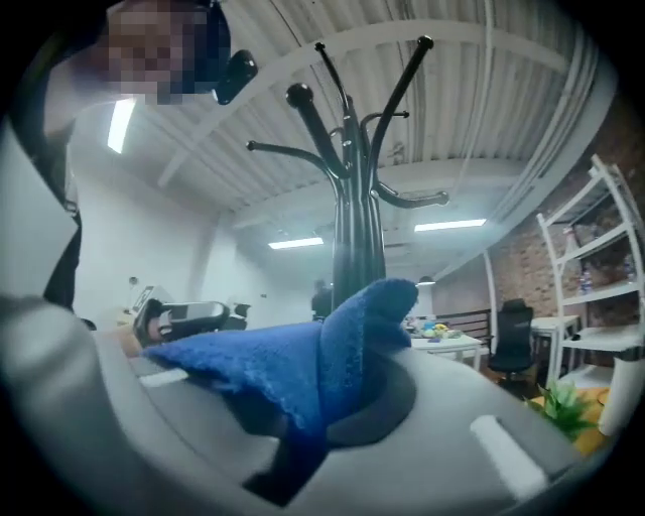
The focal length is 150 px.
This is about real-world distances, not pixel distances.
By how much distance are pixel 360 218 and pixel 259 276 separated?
4.009m

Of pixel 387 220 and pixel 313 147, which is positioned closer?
pixel 313 147

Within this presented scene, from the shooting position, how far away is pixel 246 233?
3.367 meters

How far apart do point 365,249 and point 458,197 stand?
3152mm

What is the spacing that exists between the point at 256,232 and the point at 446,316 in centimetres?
487.3

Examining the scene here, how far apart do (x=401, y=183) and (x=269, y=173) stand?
1.883 metres

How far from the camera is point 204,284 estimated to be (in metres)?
2.332

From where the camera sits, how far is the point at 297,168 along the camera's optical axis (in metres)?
2.009

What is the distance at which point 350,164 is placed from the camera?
0.195 m

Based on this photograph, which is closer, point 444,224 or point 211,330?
point 211,330

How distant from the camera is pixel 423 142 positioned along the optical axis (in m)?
1.415

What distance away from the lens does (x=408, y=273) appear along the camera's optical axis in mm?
4698

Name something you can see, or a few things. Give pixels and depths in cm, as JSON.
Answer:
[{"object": "pole", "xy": [358, 233], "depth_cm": 16.0}]

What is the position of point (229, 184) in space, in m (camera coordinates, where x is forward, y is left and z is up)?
(2.254, 1.666, 1.207)

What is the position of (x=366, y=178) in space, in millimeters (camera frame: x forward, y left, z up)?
(185, -54, 100)

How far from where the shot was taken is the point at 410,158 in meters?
1.678

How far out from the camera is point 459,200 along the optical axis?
2153 millimetres

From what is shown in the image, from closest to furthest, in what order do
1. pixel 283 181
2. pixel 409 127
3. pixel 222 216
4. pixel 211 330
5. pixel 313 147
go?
pixel 211 330, pixel 409 127, pixel 313 147, pixel 283 181, pixel 222 216
